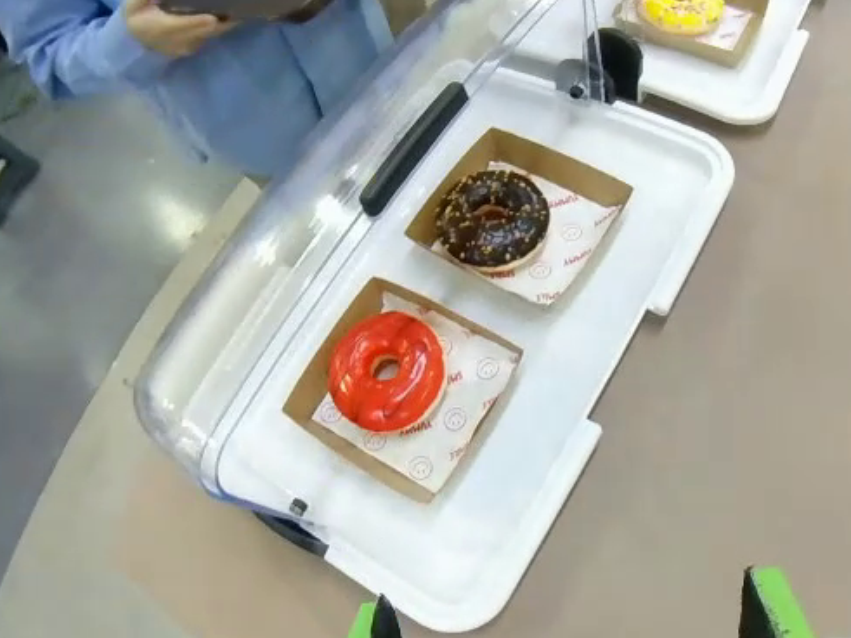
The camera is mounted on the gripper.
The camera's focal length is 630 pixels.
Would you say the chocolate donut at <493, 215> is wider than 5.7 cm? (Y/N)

Y

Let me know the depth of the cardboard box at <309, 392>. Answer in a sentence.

The z-distance from the camera to the cardboard box at <309, 392> is 46.7 cm.

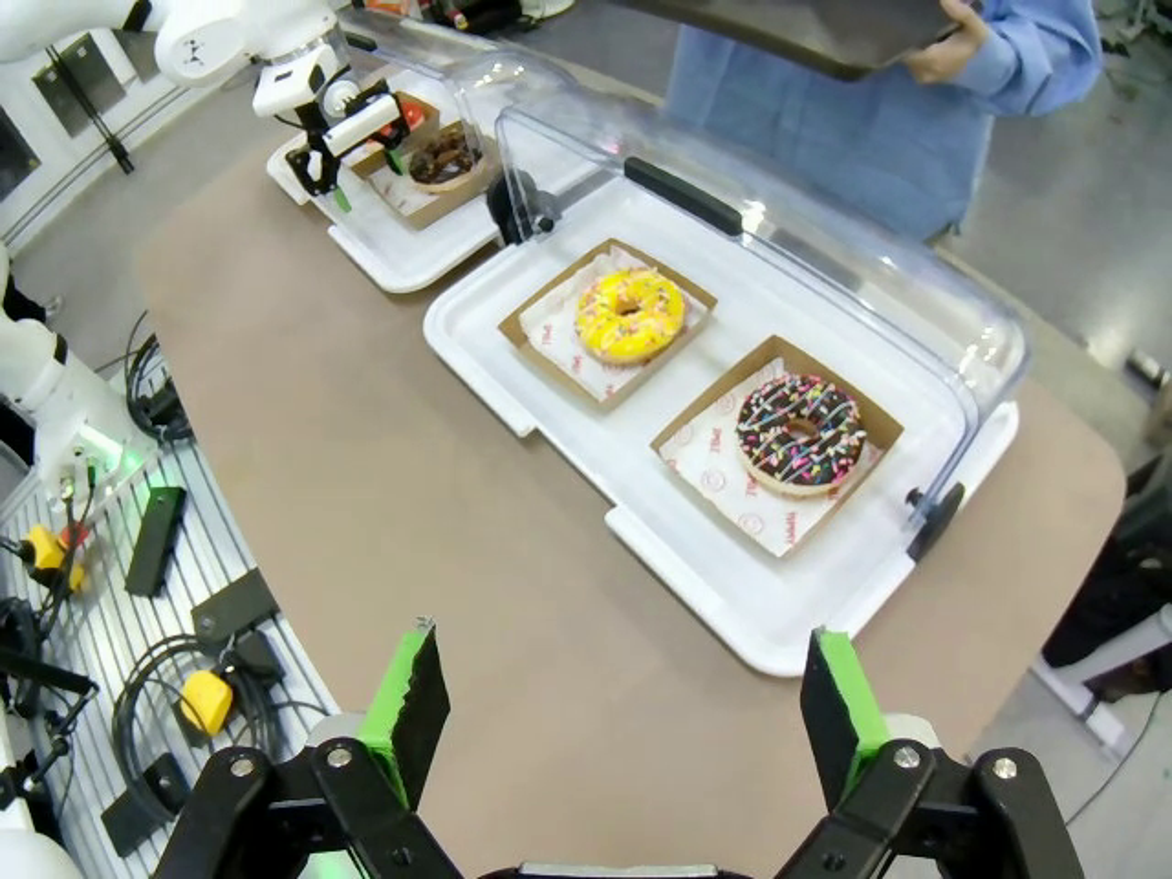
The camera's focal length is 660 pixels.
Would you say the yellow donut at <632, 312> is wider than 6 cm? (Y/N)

Y

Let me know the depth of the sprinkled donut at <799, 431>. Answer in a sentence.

The z-distance from the camera to the sprinkled donut at <799, 431> is 45.7 cm.

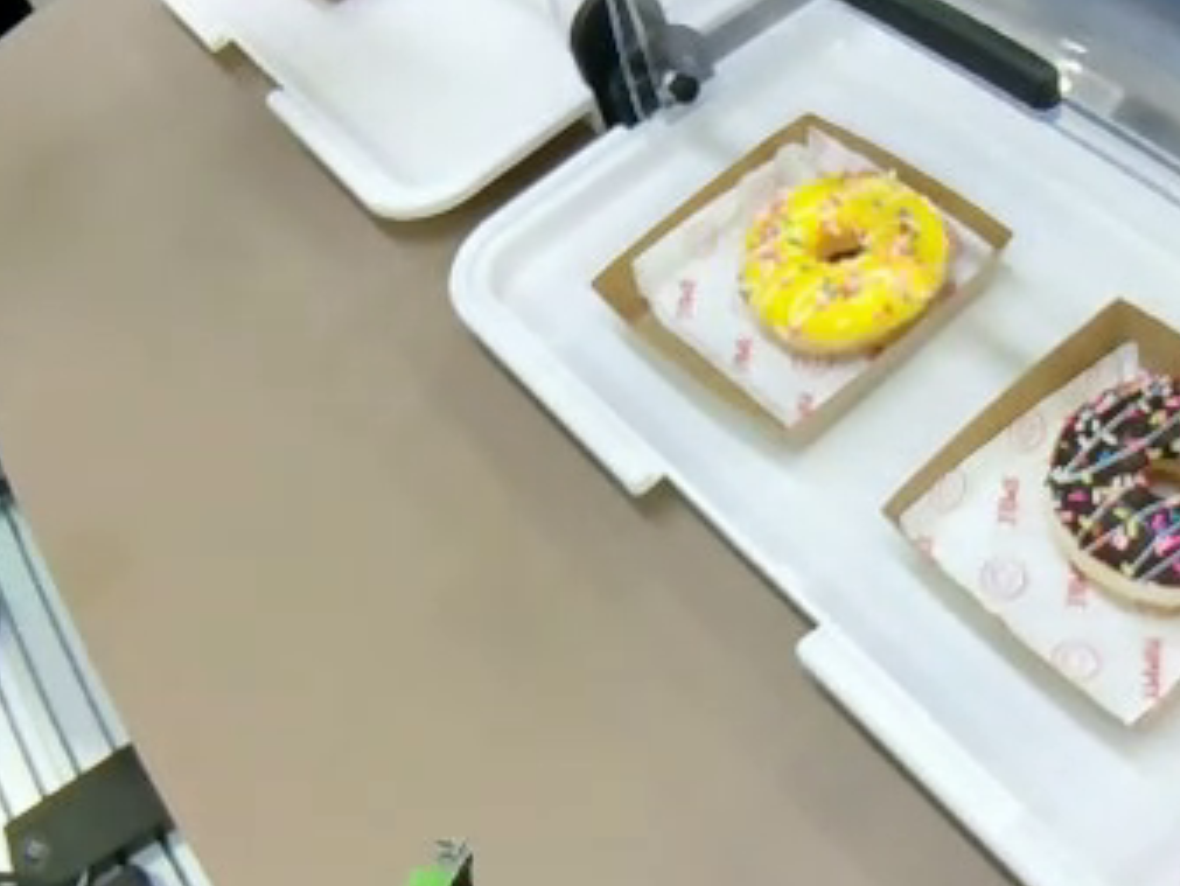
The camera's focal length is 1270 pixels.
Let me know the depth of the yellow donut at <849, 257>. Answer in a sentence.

The z-distance from the camera to the yellow donut at <849, 257> is 54.7 cm.

